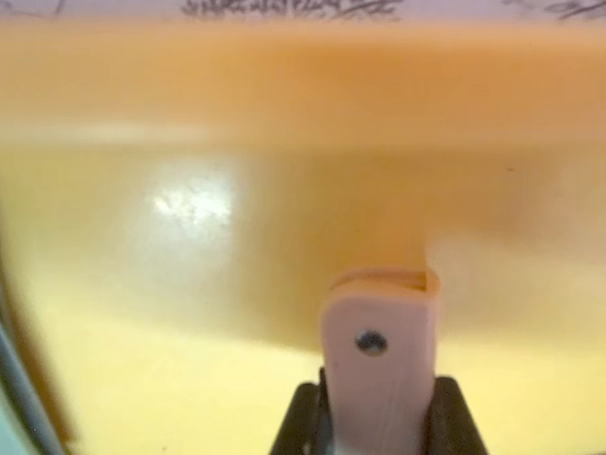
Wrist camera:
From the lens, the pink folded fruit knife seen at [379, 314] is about 8.1 cm away.
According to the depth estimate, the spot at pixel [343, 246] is 10.1 cm from the camera.
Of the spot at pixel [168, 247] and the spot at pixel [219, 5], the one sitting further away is the spot at pixel [168, 247].
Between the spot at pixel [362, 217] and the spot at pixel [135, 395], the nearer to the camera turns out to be the spot at pixel [362, 217].
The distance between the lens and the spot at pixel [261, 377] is 11.7 cm.
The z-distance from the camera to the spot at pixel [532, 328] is 10.7 cm.
